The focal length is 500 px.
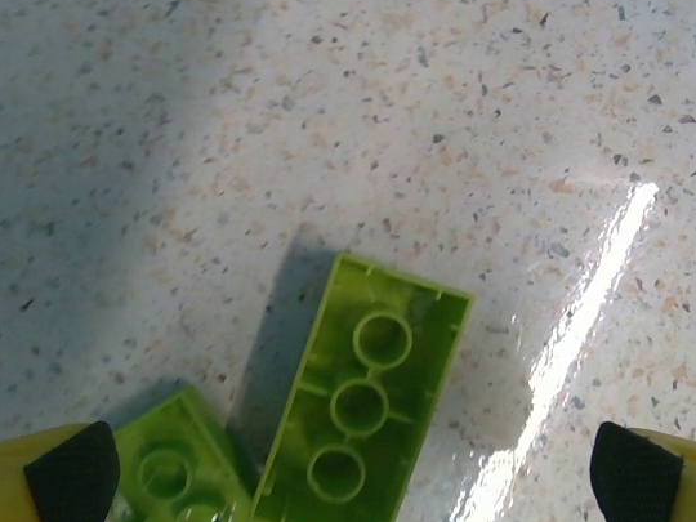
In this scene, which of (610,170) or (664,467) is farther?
(610,170)

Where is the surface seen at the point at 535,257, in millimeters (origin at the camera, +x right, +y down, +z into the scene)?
(50, -1, 132)

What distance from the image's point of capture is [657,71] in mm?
131

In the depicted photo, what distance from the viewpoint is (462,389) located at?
13.3 cm

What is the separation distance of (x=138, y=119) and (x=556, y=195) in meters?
0.11

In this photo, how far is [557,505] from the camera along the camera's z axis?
134mm

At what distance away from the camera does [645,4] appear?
5.16 inches

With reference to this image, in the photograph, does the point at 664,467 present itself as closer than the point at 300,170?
Yes

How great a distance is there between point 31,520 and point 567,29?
0.15 meters

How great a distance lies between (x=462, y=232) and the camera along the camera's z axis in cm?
13.2

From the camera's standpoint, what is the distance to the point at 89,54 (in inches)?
5.07

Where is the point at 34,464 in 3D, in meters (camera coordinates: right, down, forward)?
(-0.046, 0.030, 0.072)

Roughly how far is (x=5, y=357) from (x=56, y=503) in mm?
73

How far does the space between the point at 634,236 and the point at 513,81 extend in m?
0.05

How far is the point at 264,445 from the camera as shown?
0.434 ft

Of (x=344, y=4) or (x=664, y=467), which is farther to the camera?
(x=344, y=4)

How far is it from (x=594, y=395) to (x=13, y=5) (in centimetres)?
18.3

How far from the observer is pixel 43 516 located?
7.2cm

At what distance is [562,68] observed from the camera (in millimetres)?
131

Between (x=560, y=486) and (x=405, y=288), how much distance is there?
0.242 feet

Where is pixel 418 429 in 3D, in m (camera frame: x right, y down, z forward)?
(0.016, 0.038, 0.112)
